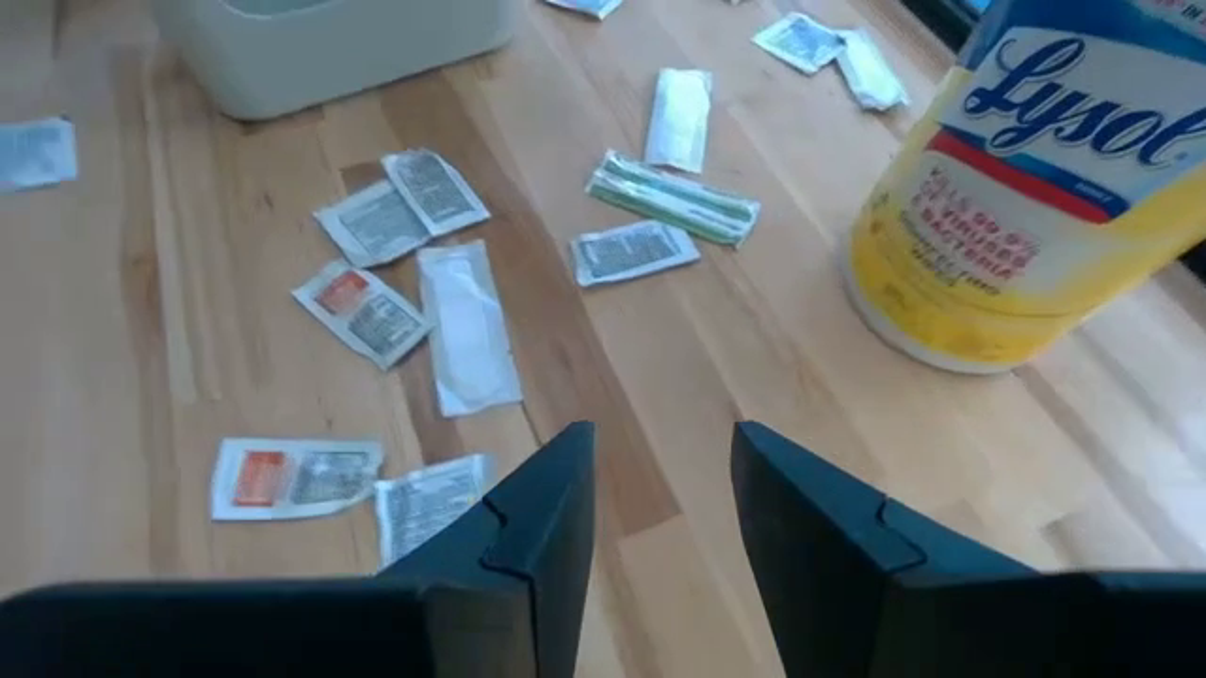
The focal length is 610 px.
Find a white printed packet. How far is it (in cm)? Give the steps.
Pixel: (370, 317)
Endpoints: (339, 336), (384, 285)
Apparent size = √((384 - 339)² + (336 - 285)²) = 68 px
Real size ≈ 3.0 cm
Depth = focal length × real size / apparent size = 610 × 3.0 / 68 = 26.9 cm
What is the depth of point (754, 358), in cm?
28.3
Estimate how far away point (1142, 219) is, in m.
0.19
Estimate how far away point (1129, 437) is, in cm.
28.0
